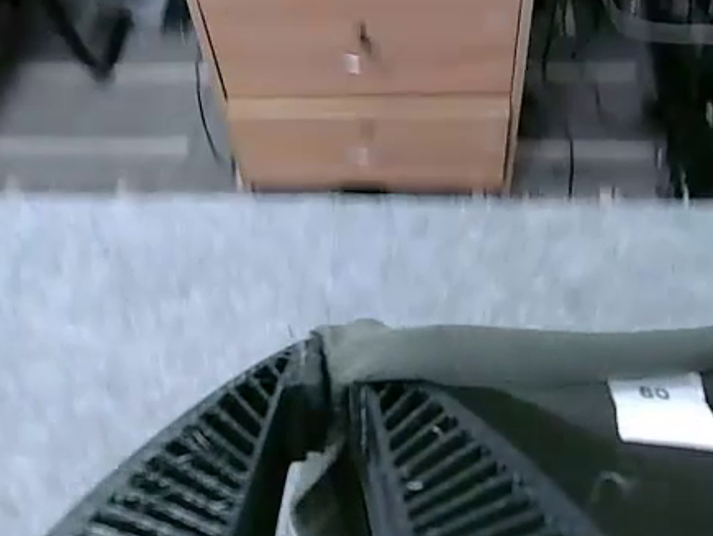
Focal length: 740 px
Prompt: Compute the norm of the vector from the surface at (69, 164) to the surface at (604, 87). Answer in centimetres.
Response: 112.5

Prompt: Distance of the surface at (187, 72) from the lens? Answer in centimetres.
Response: 169.7

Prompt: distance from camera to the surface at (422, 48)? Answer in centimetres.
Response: 107.8

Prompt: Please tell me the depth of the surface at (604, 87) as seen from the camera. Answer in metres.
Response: 1.509

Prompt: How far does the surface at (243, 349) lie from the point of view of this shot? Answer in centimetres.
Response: 47.0

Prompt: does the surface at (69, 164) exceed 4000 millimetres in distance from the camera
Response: No

